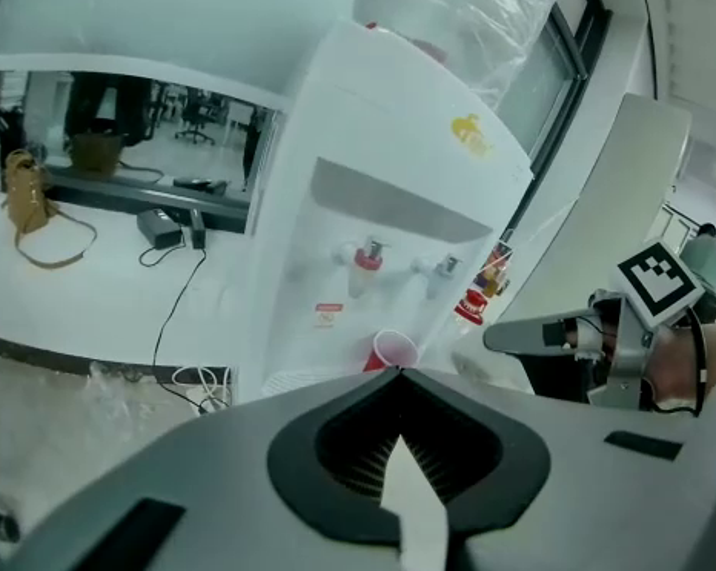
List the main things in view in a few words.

Water dispenser, cup, brown bag, black adapter, cables, grippers, square marker

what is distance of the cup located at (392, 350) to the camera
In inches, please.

roughly 14.3 inches

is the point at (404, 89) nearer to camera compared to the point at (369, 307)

yep

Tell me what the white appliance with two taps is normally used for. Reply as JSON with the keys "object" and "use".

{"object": "water dispenser", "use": "dispensing drinking water"}

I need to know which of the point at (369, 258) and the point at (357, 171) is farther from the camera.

the point at (369, 258)

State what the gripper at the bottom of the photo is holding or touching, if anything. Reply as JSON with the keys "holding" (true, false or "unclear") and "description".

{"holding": "unclear", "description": "a pale, pointed strip shows at the gripper's dark opening, but it may be part of the gripper"}

